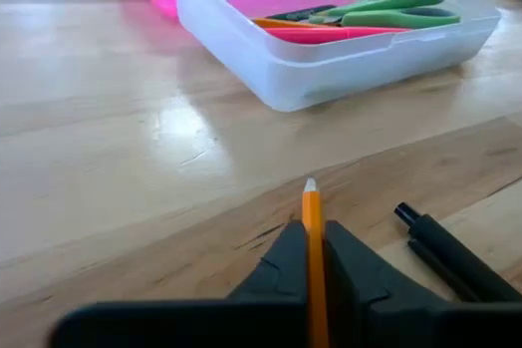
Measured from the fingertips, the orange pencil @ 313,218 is 1.2 cm away.
